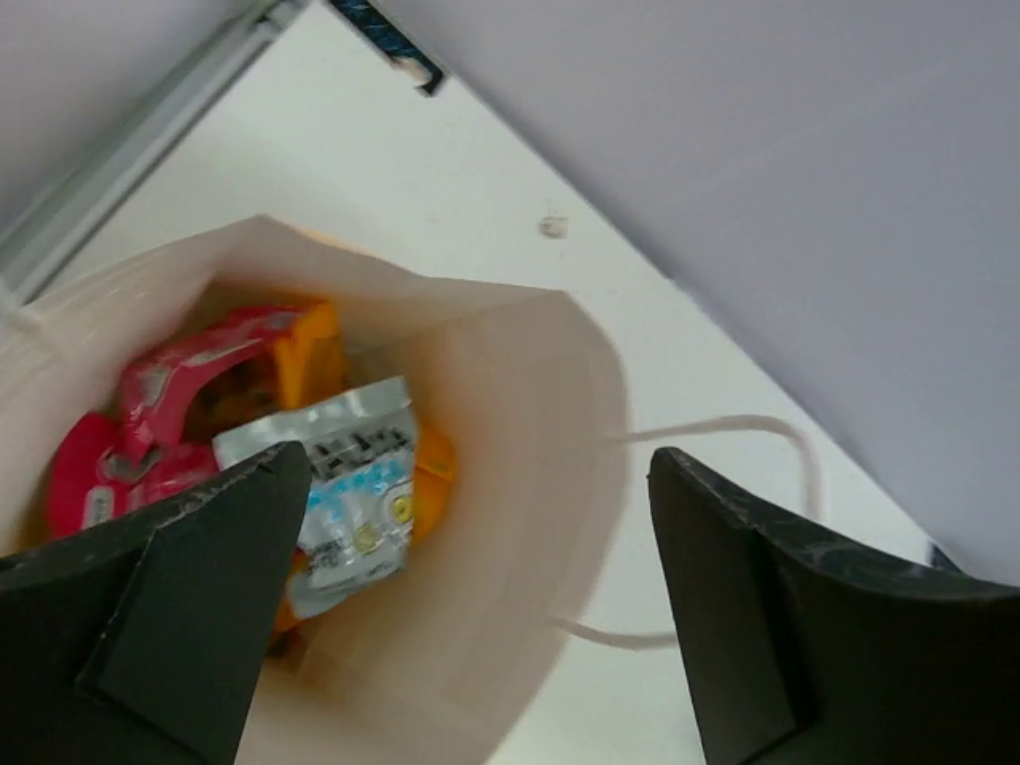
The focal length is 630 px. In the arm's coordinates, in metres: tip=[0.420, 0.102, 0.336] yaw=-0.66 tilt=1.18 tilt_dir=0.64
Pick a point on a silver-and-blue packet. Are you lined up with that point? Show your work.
Silver-and-blue packet: at (359, 480)
Going straight down, the gripper lands at: (232, 497)
Error right in the image: about 0.020 m
Error up in the image: about 0.003 m
Image right, in the arm's axes = (cos(yaw), sin(yaw)) = (cos(-0.66), sin(-0.66)) = (0.790, -0.613)
Image up, in the arm's axes = (-sin(yaw), cos(yaw)) = (0.613, 0.790)
Move = error right * image right + error up * image up = 0.020 * (0.790, -0.613) + 0.003 * (0.613, 0.790) = (0.018, -0.010) m
New position = tip + move = (0.420, 0.102) + (0.018, -0.010) = (0.438, 0.092) m
Length of the move = sqrt(0.018^2 + (-0.010)^2) = 0.021 m
Lined up (within 0.02 m)? 0.021 >= 0.02, so no
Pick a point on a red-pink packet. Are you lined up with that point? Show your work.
Red-pink packet: at (136, 437)
Going straight down, the gripper lands at: (232, 497)
Error right in the image: about -0.066 m
Error up in the image: about 0.016 m
Image right, in the arm's axes = (cos(yaw), sin(yaw)) = (cos(-0.66), sin(-0.66)) = (0.790, -0.613)
Image up, in the arm's axes = (-sin(yaw), cos(yaw)) = (0.613, 0.790)
Move = error right * image right + error up * image up = -0.066 * (0.790, -0.613) + 0.016 * (0.613, 0.790) = (-0.042, 0.053) m
New position = tip + move = (0.420, 0.102) + (-0.042, 0.053) = (0.378, 0.155) m
Length of the move = sqrt((-0.042)^2 + 0.053^2) = 0.068 m
Lined up (within 0.02 m)? 0.068 >= 0.02, so no
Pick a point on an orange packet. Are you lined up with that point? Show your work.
Orange packet: at (309, 337)
Going straight down, the gripper lands at: (232, 497)
Error right in the image: about 0.000 m
Error up in the image: about 0.068 m
Image right, in the arm's axes = (cos(yaw), sin(yaw)) = (cos(-0.66), sin(-0.66)) = (0.790, -0.613)
Image up, in the arm's axes = (-sin(yaw), cos(yaw)) = (0.613, 0.790)
Move = error right * image right + error up * image up = 0.000 * (0.790, -0.613) + 0.068 * (0.613, 0.790) = (0.042, 0.054) m
New position = tip + move = (0.420, 0.102) + (0.042, 0.054) = (0.462, 0.156) m
Length of the move = sqrt(0.042^2 + 0.054^2) = 0.068 m
Lined up (within 0.02 m)? 0.068 >= 0.02, so no
